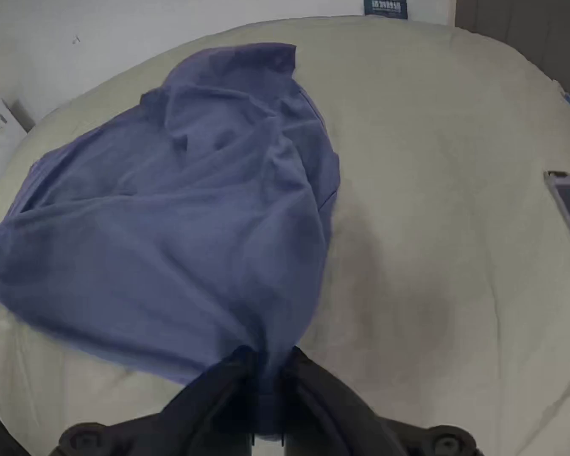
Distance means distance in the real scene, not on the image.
dist the spot at column 143, row 113 to the spot at column 208, row 42?
Approximately 523 millimetres.
Give me the depth of the spot at column 208, row 42.
That's 586 millimetres.
what depth is the spot at column 208, row 230 at
It's 169 millimetres away.
Figure out whether the spot at column 80, row 335 or the spot at column 312, row 432 is nearer the camera.
The spot at column 312, row 432.
